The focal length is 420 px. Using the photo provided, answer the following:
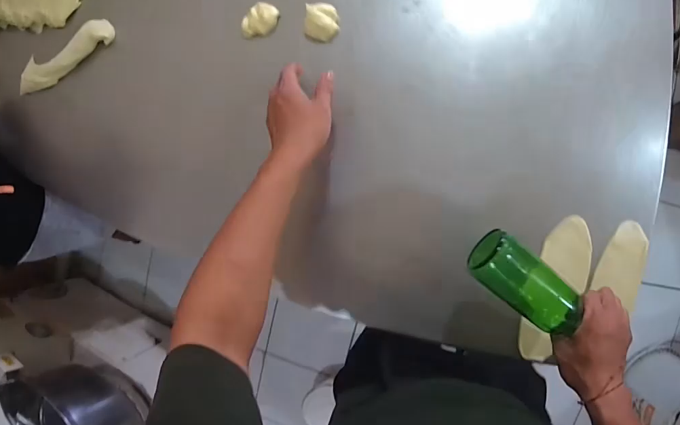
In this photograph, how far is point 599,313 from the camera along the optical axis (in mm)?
389

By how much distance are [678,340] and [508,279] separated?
4.395 feet

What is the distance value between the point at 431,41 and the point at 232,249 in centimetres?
39.1

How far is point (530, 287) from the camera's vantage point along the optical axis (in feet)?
1.32

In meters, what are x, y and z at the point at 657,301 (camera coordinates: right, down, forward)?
(1.142, 0.383, 1.190)

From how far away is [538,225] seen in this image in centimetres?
52.5

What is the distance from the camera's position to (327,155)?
0.61 m

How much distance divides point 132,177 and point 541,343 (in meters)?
0.86

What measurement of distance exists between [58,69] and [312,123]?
2.144 ft

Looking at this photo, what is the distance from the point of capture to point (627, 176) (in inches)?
19.25

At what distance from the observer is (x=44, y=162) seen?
83.8 centimetres

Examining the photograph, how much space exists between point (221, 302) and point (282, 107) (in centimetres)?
23.5

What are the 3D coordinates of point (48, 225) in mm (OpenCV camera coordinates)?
(-803, 69, 941)

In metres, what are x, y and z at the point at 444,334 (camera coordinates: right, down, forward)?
(0.147, 0.182, 0.580)

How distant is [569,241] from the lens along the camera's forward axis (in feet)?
1.64

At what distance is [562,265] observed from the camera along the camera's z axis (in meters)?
0.51

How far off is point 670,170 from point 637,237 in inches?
43.07

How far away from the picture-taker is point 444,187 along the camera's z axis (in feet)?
1.82
